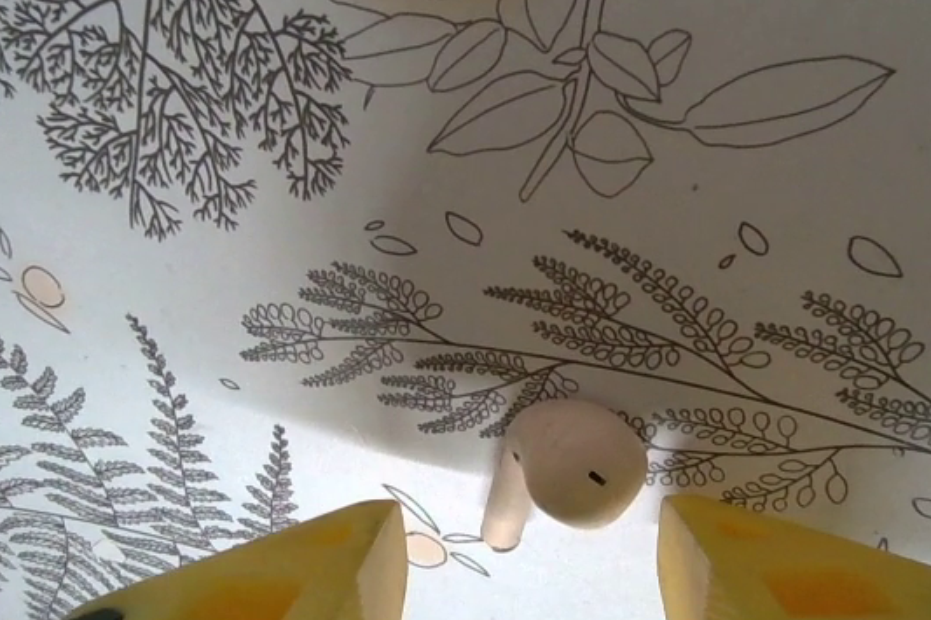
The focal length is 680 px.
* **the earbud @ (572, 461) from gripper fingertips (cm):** 1.3
